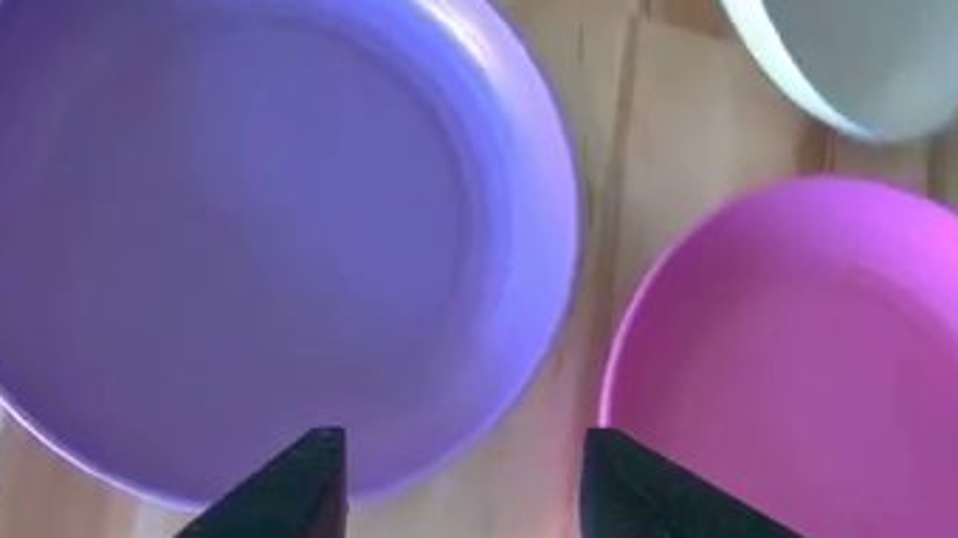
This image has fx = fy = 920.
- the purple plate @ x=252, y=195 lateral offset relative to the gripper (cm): 5.7 left
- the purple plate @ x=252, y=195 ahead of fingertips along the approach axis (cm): 19.7
